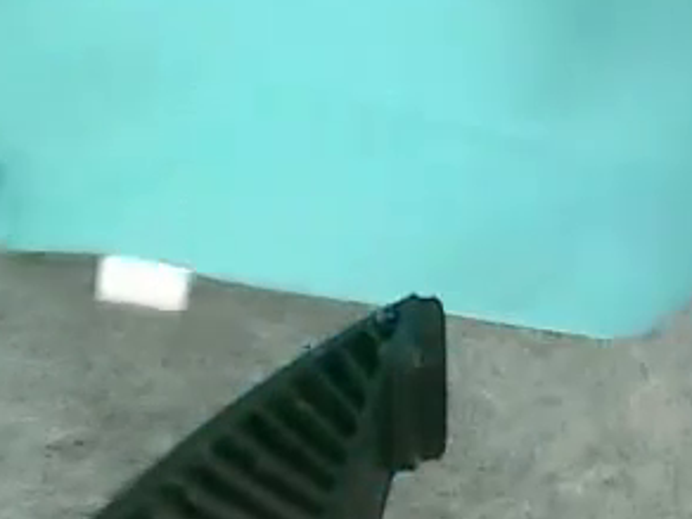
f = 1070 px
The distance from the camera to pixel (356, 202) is 19.3 centimeters.
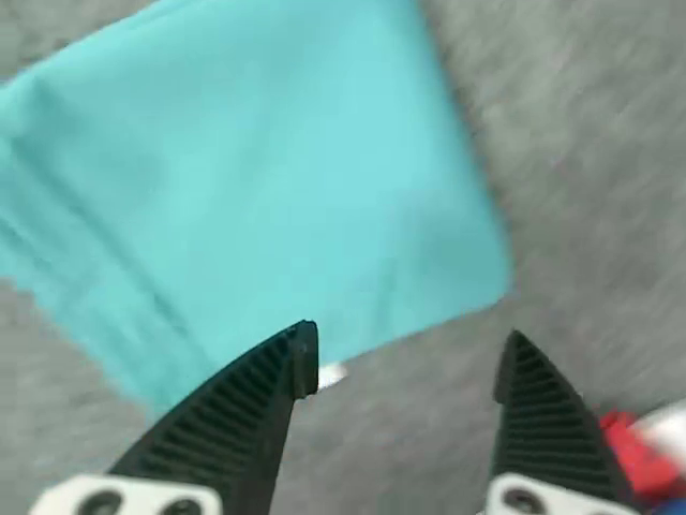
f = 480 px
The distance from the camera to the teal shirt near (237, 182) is 18.9 centimeters.
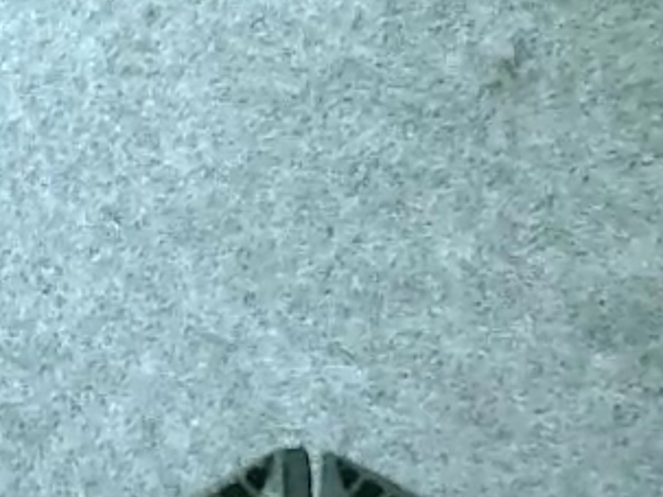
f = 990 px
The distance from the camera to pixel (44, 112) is 33.5 centimeters.
